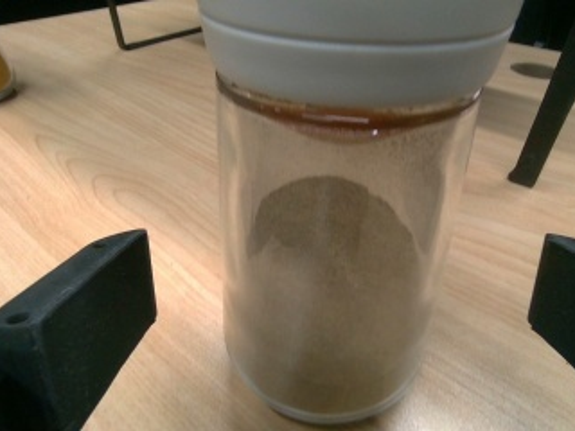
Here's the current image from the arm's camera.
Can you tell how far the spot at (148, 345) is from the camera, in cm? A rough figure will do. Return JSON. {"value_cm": 13}
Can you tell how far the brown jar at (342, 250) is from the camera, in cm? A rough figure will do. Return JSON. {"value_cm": 8}
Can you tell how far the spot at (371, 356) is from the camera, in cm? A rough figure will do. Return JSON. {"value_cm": 10}
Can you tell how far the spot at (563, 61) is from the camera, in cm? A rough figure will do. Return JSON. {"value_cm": 17}
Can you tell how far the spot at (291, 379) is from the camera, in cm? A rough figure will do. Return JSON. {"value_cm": 10}
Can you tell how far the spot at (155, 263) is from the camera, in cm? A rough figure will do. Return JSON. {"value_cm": 16}
